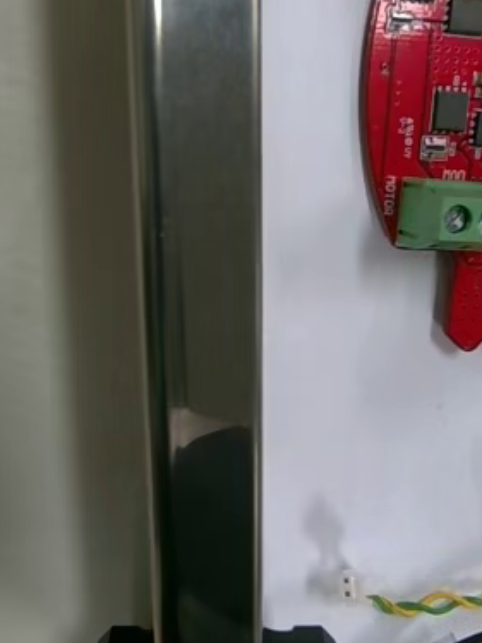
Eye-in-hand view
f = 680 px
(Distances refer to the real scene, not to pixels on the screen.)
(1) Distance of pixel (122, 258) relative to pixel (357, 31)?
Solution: 60 mm
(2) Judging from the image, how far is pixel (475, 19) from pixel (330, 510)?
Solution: 100 mm
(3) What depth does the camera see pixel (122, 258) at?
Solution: 121 mm
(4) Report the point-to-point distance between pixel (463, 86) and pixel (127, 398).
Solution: 87 mm
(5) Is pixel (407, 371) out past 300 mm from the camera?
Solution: no
